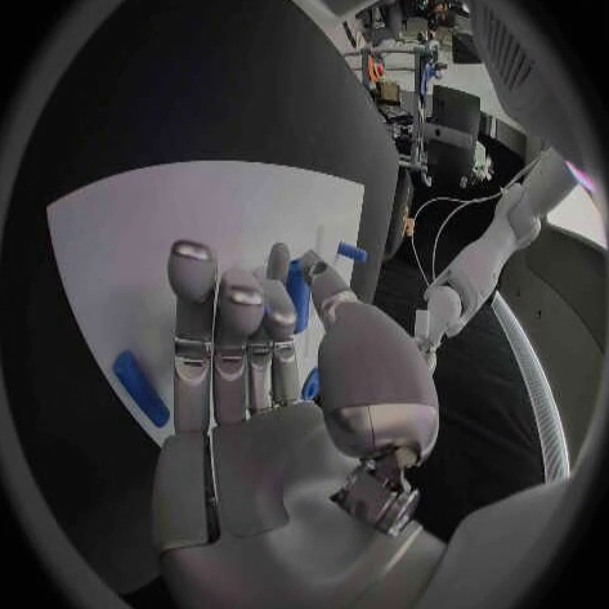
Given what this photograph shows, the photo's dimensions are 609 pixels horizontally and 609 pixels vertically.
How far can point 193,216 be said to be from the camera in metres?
0.089

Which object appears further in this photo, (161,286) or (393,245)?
(393,245)

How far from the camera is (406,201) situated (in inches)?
48.74

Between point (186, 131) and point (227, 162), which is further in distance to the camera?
point (227, 162)

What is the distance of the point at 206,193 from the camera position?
9.1 centimetres

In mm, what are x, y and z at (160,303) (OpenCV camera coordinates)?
(-90, -1, 85)

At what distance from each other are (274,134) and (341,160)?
13.0cm

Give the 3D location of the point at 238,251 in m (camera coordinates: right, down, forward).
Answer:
(-0.050, -0.033, 0.125)

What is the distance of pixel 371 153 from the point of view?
284 millimetres

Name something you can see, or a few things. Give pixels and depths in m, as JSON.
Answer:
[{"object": "block", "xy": [299, 295], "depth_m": 0.160}]

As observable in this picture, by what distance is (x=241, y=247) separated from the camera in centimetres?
12.6

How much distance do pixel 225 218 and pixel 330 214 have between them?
0.485 feet

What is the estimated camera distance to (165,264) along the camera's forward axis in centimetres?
8.3

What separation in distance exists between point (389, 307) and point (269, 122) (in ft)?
6.049

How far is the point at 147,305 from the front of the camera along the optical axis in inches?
3.09

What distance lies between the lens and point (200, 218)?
0.304 ft

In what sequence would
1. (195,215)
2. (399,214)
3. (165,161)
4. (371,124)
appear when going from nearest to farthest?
(165,161)
(195,215)
(371,124)
(399,214)

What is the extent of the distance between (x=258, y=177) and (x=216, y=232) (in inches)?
1.88
